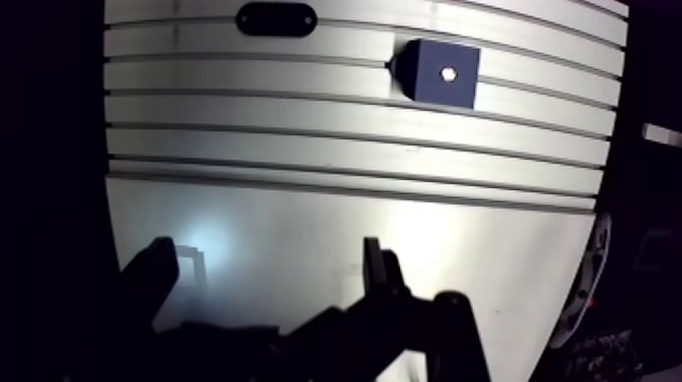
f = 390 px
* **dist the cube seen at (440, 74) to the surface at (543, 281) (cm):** 41
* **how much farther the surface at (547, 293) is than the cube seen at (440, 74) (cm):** 18
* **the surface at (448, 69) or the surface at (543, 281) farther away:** surface at (543, 281)
